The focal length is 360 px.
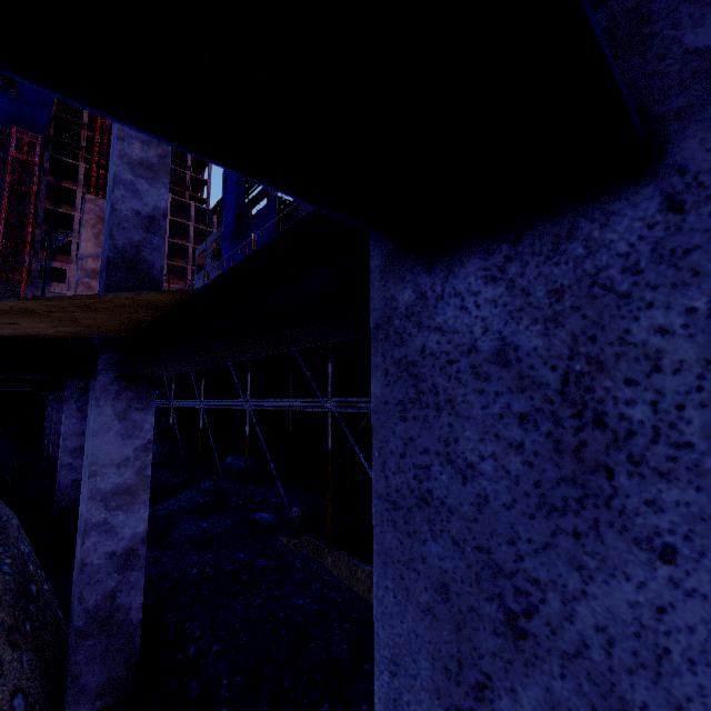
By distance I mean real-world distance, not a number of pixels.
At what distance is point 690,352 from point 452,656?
52cm

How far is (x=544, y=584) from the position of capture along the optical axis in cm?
45

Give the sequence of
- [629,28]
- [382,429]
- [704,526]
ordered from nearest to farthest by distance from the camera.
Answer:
[704,526] < [629,28] < [382,429]

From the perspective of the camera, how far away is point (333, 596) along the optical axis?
512 centimetres

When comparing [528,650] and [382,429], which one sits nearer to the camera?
[528,650]

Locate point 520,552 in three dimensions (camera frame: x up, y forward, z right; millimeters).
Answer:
(-262, 473, 220)

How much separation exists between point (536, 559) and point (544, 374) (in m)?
0.24

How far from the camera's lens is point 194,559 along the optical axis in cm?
629

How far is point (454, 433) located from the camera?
56 centimetres

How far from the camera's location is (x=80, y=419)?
7.79m

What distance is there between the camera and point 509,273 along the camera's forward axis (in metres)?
0.51

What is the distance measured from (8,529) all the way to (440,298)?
6755 mm

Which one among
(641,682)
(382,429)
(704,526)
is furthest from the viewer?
(382,429)

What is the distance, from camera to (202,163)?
236ft

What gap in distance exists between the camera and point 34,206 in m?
50.3

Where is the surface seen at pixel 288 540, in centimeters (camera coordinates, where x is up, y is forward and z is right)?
(-365, 702, -133)

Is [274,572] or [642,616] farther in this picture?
[274,572]

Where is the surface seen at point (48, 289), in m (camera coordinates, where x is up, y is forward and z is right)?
(9.28, 49.91, -43.12)

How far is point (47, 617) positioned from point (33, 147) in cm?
6656

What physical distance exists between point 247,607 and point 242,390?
10714 millimetres

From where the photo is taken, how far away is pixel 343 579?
18.2 ft

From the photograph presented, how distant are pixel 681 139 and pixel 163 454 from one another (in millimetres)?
18252
